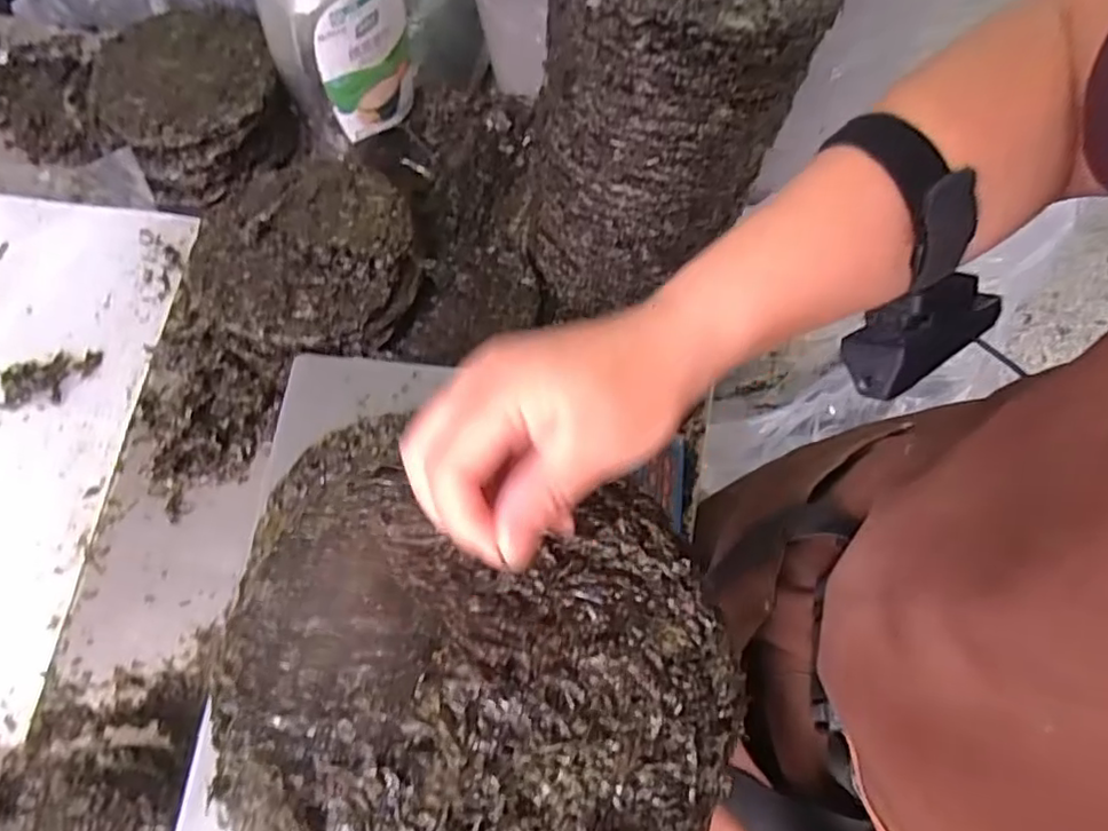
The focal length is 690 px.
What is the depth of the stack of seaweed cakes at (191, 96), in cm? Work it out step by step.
Opposite edges: (142, 21), (218, 201)
True size ≈ 22.0 cm
Size in pixels = sqrt((218 - 142)^2 + (201 - 21)^2) = 195 px
Distance from the camera = focal length * true size / size in pixels = 690 * 22.0 / 195 = 77.8 cm
